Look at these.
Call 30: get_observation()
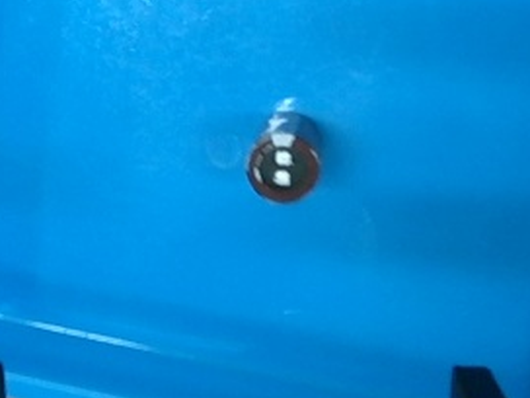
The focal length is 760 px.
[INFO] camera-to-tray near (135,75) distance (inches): 13.5
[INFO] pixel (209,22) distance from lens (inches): 13.1
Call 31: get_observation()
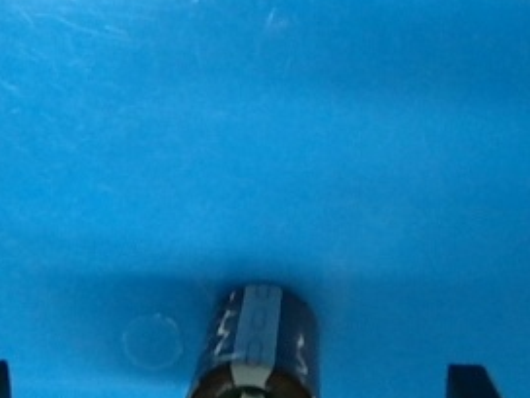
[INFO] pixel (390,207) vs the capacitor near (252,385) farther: pixel (390,207)
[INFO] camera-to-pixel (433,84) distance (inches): 7.3
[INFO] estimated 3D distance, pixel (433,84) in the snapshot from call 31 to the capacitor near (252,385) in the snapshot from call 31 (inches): 3.3
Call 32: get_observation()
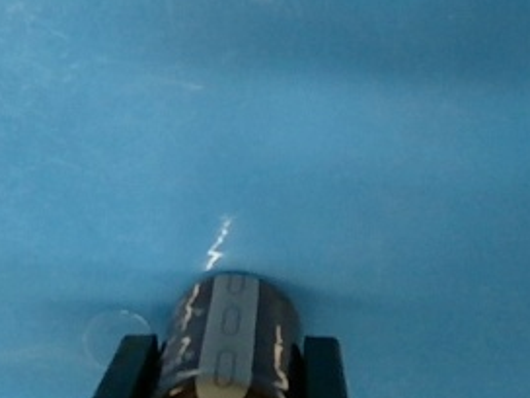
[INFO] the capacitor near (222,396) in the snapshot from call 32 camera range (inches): 5.0
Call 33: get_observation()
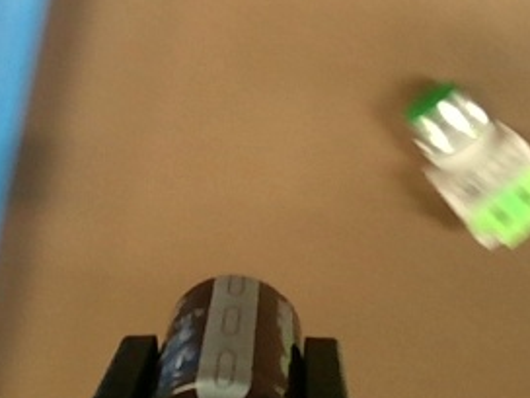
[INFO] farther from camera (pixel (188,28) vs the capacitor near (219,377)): pixel (188,28)
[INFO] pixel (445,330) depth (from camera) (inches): 13.3
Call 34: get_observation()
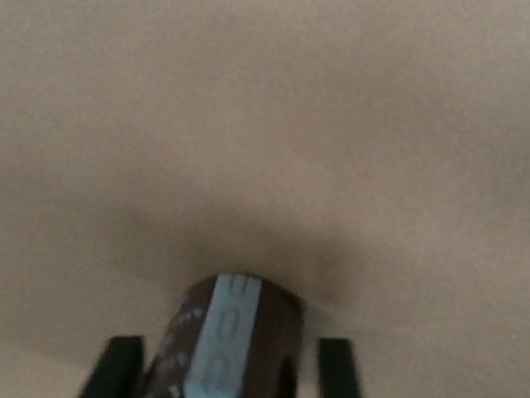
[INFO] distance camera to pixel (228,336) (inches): 5.7
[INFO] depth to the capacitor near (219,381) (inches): 5.2
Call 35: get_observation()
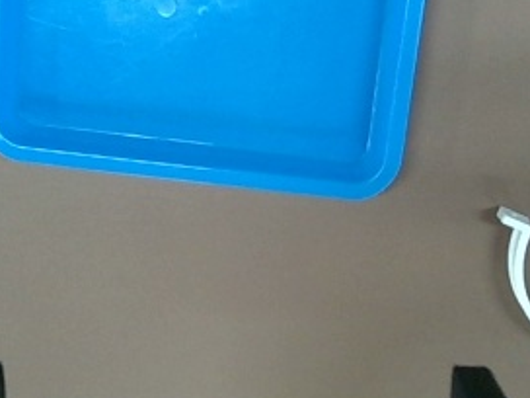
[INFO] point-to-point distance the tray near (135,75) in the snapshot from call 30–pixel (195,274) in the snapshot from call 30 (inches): 3.9
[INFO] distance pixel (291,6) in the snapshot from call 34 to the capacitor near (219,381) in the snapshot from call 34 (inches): 2.8
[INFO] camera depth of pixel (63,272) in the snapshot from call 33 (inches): 12.7
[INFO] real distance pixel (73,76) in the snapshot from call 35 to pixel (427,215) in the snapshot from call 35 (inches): 12.2
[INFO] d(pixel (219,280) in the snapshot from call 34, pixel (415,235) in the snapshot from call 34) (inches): 1.7
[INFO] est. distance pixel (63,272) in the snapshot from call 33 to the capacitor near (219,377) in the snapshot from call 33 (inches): 8.2
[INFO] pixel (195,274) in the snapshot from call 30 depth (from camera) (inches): 14.5
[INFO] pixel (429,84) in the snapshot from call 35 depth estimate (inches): 23.3
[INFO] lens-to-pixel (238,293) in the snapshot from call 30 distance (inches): 14.6
